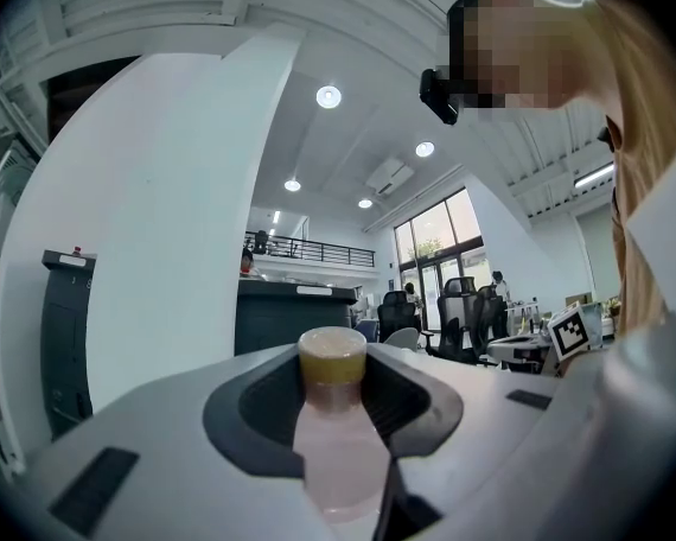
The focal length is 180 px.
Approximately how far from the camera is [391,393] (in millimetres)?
74

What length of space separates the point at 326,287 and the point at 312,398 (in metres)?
0.503

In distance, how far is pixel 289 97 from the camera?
276.4 cm

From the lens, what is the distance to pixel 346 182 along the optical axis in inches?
201.53

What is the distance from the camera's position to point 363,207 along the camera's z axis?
5.989 meters

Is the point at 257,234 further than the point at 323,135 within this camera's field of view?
Yes

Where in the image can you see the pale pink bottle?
(336, 454)

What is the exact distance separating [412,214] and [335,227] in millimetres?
2787

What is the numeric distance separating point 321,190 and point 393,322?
4.757 m

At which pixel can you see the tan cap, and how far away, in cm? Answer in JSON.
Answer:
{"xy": [332, 354], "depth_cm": 8.7}

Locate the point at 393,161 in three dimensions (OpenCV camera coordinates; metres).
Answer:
(1.548, -2.948, 4.333)

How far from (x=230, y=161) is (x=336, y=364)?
361 mm

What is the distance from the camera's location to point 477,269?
13.723 ft

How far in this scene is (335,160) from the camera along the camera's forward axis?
4430 millimetres

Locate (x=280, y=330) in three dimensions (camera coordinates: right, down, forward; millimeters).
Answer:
(-178, 190, 534)

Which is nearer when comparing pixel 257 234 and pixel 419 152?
pixel 419 152

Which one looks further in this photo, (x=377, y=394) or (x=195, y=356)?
(x=195, y=356)

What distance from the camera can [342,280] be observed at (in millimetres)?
6478

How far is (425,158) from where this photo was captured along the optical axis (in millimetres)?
4242
